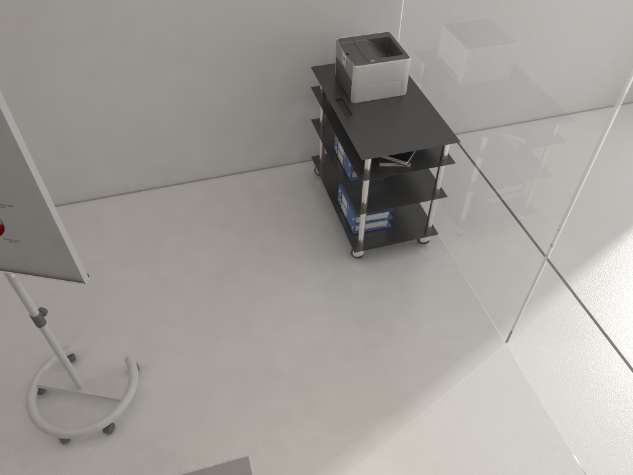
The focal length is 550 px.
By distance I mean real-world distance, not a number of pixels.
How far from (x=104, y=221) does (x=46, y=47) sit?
1163mm

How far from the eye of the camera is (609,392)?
2.30 m

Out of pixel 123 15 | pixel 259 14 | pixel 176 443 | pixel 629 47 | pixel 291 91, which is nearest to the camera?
pixel 629 47

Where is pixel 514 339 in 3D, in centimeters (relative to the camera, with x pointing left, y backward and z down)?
(-107, -298, 56)

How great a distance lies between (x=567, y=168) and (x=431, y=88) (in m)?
1.28

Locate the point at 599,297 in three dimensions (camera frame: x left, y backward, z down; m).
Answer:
(-1.16, -2.24, 0.24)

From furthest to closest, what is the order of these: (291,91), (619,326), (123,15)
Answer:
(291,91)
(123,15)
(619,326)

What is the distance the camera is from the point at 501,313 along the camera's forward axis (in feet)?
10.0

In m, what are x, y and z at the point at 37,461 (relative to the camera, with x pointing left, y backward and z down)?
(1.34, -2.63, 1.07)

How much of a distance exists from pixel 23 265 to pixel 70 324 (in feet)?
4.04

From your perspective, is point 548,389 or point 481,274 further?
point 481,274

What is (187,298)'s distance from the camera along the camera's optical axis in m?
3.29

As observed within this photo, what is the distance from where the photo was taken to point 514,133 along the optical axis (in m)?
2.59

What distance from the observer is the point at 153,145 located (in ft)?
12.2

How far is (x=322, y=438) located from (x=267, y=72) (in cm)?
227

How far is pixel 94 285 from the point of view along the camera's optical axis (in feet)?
11.0

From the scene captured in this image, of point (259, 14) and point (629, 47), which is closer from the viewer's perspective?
point (629, 47)

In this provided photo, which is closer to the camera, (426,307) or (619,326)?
(619,326)

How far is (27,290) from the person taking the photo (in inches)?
131

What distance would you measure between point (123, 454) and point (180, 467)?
29 centimetres

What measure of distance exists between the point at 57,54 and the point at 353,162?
1798 mm

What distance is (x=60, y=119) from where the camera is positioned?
11.2ft

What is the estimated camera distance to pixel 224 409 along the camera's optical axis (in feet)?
9.23
